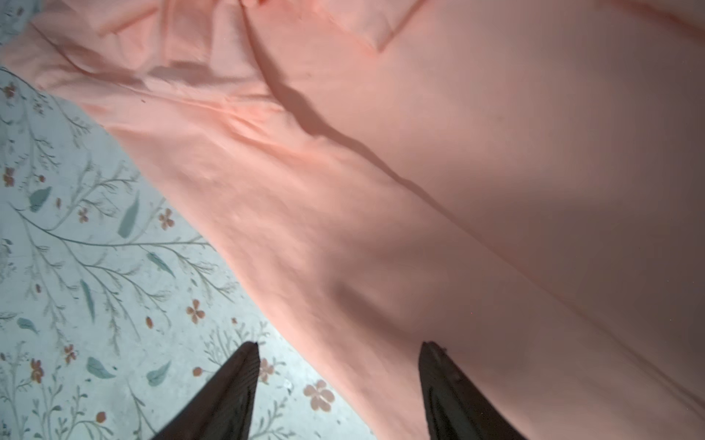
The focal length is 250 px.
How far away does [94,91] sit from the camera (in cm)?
16.0

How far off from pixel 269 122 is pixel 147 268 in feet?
0.44

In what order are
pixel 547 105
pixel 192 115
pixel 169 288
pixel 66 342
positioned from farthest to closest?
1. pixel 66 342
2. pixel 169 288
3. pixel 192 115
4. pixel 547 105

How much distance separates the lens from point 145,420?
0.17m

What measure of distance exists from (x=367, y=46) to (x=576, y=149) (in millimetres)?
105

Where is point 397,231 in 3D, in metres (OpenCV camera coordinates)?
(0.028, 0.008, 0.122)

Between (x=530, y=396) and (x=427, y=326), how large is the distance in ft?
0.16

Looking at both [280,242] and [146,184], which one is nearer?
[280,242]

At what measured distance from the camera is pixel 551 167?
107mm

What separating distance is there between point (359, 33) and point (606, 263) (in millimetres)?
146

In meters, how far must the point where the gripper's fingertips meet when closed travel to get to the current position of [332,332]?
0.04

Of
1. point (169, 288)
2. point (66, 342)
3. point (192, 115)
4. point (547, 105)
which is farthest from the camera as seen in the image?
point (66, 342)

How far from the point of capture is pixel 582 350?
102mm

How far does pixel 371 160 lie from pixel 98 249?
0.22 metres

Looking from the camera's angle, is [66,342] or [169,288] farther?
[66,342]

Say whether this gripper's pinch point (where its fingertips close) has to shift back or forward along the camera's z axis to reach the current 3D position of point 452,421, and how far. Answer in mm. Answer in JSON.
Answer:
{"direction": "back", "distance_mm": 20}

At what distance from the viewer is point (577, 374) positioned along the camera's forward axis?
102 mm

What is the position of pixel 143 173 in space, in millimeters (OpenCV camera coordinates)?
(-134, -26, 169)

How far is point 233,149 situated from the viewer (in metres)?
0.14

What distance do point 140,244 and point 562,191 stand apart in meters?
0.25

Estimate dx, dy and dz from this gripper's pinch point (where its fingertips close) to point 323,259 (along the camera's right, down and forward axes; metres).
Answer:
(-0.008, -0.028, 0.038)

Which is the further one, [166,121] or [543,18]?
[166,121]

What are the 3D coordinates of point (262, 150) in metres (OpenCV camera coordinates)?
(-0.043, -0.033, 0.136)

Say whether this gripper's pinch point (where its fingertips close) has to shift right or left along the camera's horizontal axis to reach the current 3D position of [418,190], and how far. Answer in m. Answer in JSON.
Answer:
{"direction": "right", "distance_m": 0.039}

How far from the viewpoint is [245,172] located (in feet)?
0.47

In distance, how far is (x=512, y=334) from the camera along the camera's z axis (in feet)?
0.36

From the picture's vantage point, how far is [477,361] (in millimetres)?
114
